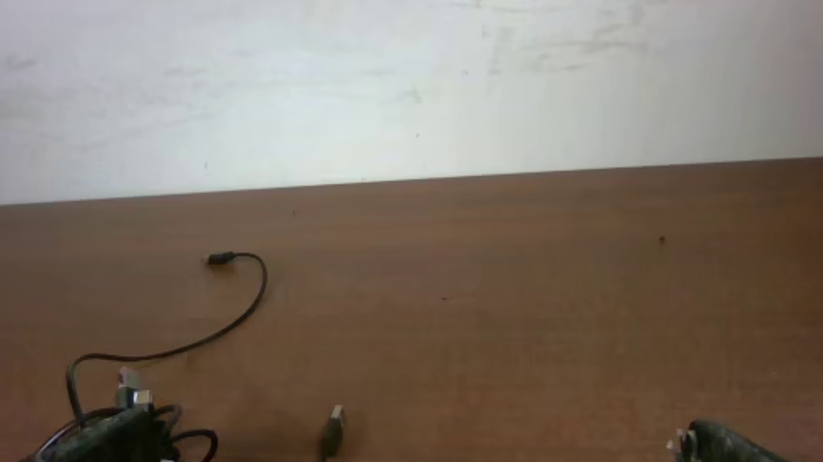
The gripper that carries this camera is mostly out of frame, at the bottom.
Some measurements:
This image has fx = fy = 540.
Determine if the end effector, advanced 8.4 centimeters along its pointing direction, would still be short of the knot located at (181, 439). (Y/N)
Y
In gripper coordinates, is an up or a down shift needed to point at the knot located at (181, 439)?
down
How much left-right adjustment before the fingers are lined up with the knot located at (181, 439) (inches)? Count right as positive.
-5.9
